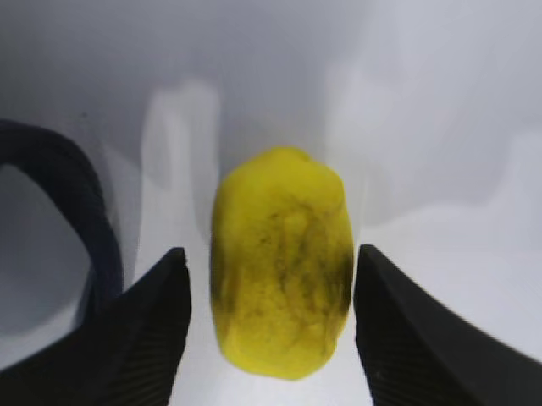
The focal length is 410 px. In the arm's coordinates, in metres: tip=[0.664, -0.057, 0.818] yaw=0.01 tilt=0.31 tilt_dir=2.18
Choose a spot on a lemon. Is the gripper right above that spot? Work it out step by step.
Lemon: pixel (282, 262)
Going straight down, the gripper lands at: (269, 275)
Gap right in the picture ≈ 0.006 m
Gap up in the picture ≈ 0.009 m
Picture right, in the arm's axes = (cos(yaw), sin(yaw)) = (cos(0.01), sin(0.01)) = (1.000, 0.010)
Picture up, in the arm's axes = (-sin(yaw), cos(yaw)) = (-0.010, 1.000)
Move = gap right × picture right + gap up × picture up = 0.006 × (1.000, 0.010) + 0.009 × (-0.010, 1.000) = (0.006, 0.009) m
Target = tip + move = (0.664, -0.057) + (0.006, 0.009) = (0.670, -0.048) m
Distance to move = √(0.006² + 0.009²) = 0.011 m
Lined up (within 0.02 m)? 0.011 < 0.02, so yes
